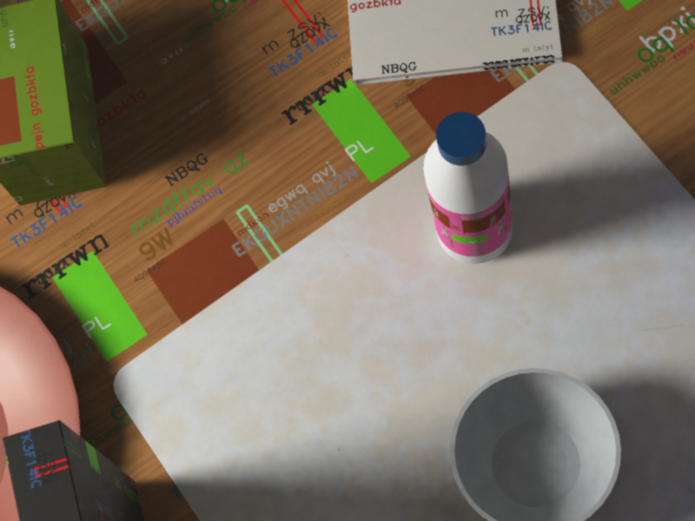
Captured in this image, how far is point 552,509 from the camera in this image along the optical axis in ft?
3.374

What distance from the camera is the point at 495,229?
3.448 ft

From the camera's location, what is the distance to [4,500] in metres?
1.079

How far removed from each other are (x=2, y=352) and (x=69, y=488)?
0.235 metres

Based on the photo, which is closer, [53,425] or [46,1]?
[53,425]

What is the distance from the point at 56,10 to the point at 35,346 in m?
0.235

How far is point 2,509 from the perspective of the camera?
1.076 metres

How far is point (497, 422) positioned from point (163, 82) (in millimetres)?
357

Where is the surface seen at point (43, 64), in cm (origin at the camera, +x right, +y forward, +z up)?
(-20.9, 110.1, 13.5)

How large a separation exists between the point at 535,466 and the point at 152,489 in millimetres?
257

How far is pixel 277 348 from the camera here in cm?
109.7

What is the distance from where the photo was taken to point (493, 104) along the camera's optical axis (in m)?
1.138

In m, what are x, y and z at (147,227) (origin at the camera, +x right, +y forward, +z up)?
(-0.143, 1.140, 0.024)

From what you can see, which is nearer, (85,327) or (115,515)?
(115,515)

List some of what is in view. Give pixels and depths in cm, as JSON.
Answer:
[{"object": "bowl", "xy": [535, 448], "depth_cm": 104.7}]

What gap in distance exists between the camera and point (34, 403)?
3.590 ft

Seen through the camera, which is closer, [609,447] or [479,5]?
[609,447]

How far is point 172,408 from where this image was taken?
1.092m
